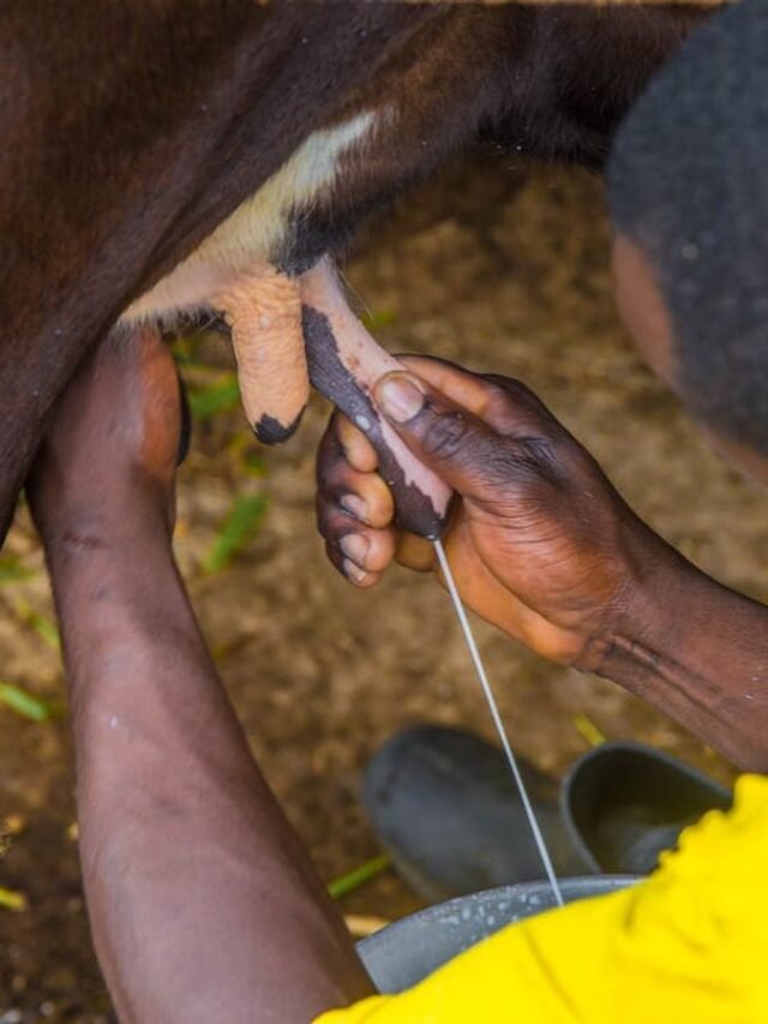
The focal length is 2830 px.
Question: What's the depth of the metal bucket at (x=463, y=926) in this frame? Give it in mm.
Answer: 1215 millimetres

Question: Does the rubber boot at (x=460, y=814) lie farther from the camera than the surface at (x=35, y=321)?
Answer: Yes

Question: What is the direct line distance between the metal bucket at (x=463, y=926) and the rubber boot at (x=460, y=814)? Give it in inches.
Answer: 16.2 inches

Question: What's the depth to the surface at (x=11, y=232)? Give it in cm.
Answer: 109.3 centimetres

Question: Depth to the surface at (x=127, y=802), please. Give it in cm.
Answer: 112.0 centimetres

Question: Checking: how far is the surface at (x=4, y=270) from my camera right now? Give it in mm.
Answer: 1101 millimetres

